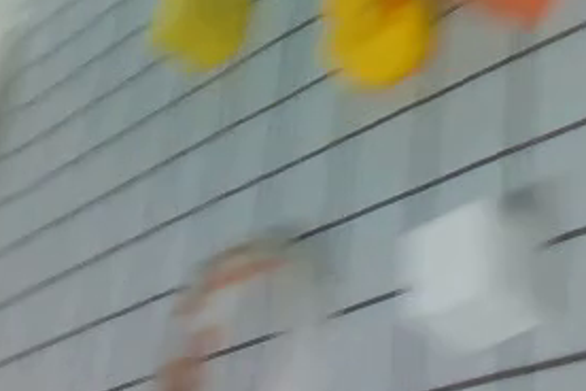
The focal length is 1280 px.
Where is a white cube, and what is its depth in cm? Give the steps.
Pixel: (478, 275)
Opposite edges: (406, 295), (554, 255)
Size in pixels = √((554 − 406)² + (295 − 255)²) = 153 px
Physical size ≈ 4.8 cm
Distance = focal length × physical size / size in pixels = 1280 × 4.8 / 153 = 40.2 cm
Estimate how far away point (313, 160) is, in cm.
54.5
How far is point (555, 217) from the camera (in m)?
0.411
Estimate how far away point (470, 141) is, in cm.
46.6
